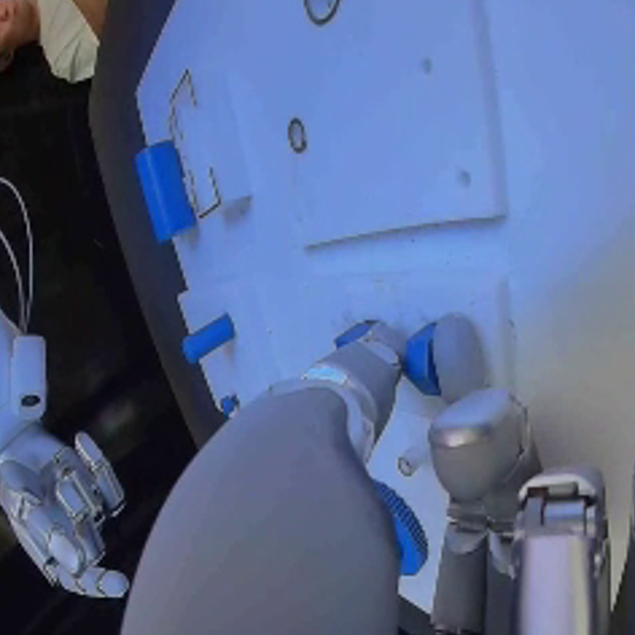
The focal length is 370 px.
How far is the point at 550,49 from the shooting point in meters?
0.084

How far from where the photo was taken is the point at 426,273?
0.135 metres

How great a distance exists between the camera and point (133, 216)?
452 millimetres

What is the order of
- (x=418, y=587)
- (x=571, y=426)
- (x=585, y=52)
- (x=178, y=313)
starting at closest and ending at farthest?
(x=585, y=52) → (x=571, y=426) → (x=418, y=587) → (x=178, y=313)

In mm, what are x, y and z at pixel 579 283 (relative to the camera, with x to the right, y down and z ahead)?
(79, -13, 95)

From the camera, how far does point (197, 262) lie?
0.325 m

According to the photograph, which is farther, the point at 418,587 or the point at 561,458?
the point at 418,587

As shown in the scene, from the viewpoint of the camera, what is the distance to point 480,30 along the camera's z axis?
0.316 ft

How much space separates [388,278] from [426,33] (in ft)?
0.250

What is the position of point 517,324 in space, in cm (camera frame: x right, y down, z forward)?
(6.9, -0.1, 11.5)

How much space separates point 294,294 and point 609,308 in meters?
0.164

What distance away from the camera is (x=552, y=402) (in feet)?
0.364

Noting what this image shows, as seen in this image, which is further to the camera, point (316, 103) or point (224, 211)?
point (224, 211)

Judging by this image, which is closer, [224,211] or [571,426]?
[571,426]

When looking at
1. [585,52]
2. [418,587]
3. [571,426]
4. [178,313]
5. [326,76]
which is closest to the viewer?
[585,52]

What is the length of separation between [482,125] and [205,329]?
0.216 m

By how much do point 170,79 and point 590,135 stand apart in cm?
27.9

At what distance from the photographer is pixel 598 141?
0.080 m

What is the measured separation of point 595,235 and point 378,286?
88mm

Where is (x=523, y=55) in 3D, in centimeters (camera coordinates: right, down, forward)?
(5.4, -6.7, 9.0)

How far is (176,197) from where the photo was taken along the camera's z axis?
280 mm

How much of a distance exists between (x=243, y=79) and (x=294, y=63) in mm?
50

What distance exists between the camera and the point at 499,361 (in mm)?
121
